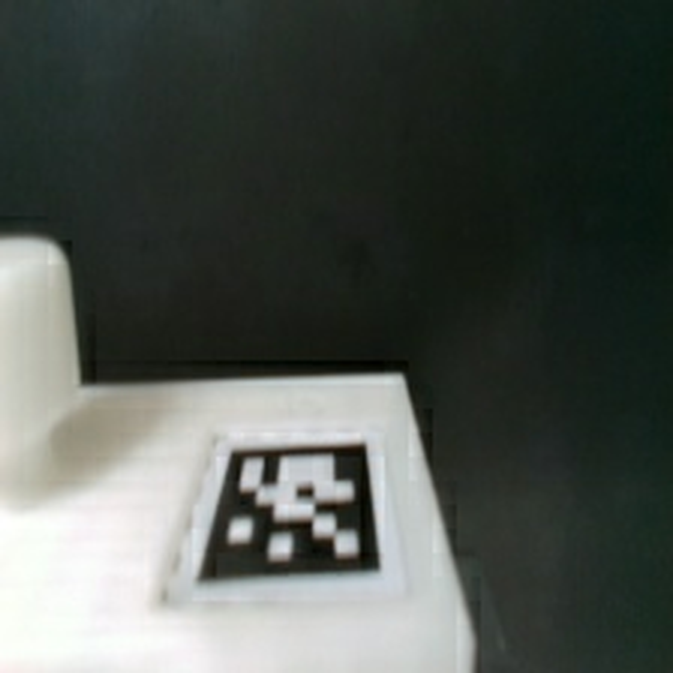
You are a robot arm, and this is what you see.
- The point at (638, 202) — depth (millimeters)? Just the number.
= 99
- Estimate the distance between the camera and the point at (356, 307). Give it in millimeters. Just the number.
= 101
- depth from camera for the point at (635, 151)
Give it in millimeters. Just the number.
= 98
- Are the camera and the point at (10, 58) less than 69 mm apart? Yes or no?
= no
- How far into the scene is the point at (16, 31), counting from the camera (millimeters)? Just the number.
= 93
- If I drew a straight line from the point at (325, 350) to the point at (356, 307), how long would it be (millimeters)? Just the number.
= 8
